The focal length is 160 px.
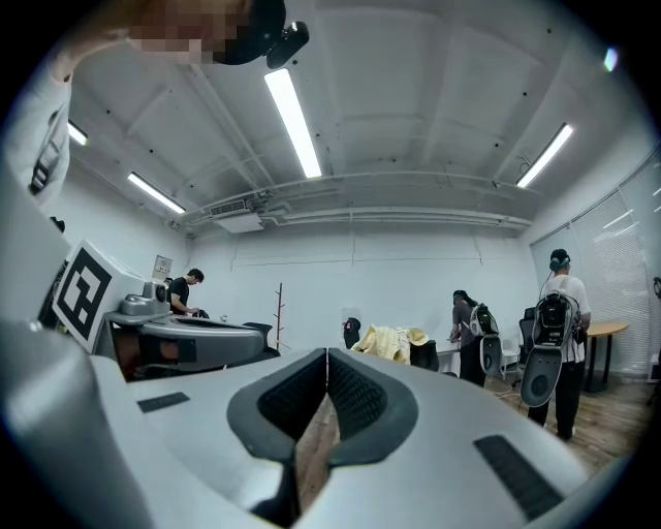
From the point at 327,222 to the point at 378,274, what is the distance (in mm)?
1333

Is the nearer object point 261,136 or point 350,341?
point 350,341

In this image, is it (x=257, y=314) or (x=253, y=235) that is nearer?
(x=257, y=314)

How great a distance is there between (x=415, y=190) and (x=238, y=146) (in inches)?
121.53

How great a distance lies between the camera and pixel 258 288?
273.3 cm

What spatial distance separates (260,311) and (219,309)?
3.399ft

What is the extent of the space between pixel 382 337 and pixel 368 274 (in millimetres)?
2071

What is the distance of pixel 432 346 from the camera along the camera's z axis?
1.700 ft

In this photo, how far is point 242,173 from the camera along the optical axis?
2.06 meters

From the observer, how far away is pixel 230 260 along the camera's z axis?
303.1cm

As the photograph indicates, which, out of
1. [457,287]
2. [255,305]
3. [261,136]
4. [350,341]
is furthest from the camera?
[255,305]

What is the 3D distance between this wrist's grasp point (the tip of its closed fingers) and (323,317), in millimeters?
2427

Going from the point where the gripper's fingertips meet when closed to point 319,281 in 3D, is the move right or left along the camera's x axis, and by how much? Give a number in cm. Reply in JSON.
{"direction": "left", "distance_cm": 19.2}

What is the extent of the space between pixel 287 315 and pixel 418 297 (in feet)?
7.09

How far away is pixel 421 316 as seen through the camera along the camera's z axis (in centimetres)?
218.4

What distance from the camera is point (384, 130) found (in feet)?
5.91

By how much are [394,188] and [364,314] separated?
2.33 metres

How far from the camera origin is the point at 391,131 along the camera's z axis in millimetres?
1803

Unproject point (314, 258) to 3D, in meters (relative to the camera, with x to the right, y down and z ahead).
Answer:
(-0.300, -0.139, 2.723)

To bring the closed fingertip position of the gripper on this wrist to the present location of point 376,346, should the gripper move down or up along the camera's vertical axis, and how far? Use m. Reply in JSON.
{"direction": "down", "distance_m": 0.204}

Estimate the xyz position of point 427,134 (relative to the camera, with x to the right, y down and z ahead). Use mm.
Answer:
(1371, -1896, 1636)

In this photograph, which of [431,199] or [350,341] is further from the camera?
[431,199]

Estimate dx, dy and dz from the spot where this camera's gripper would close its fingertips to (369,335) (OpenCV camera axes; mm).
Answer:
(140, 189, 411)

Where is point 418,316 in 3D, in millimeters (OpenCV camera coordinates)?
(1359, 779, 2192)

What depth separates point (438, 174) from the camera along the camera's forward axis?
1.63 metres

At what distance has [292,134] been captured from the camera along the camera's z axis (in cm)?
117.0

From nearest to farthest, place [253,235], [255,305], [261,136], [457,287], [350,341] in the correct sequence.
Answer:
[350,341] < [261,136] < [457,287] < [255,305] < [253,235]
